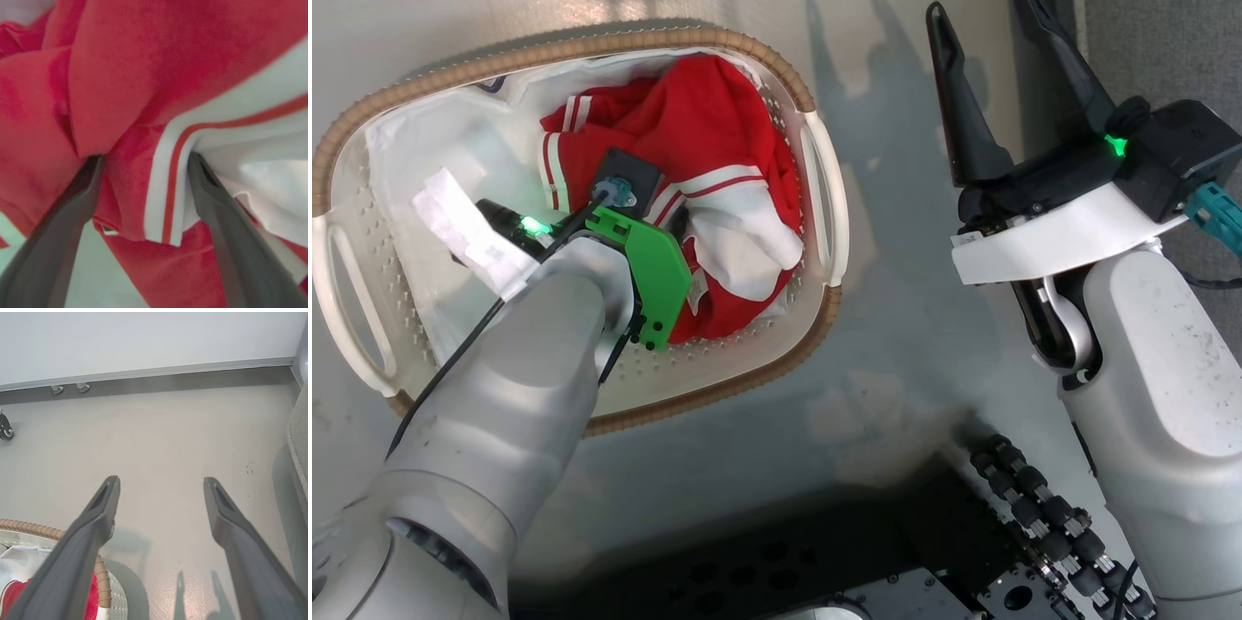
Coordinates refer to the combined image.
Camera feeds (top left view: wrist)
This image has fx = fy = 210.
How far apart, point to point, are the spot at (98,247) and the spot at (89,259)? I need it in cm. 0.9 centimetres
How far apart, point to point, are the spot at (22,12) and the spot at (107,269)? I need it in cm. 17.6 centimetres
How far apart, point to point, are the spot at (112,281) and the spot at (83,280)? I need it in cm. 1.7 centimetres
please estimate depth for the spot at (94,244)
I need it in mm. 122 millimetres
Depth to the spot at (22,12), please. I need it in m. 0.129 metres
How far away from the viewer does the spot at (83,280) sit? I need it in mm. 120 millimetres
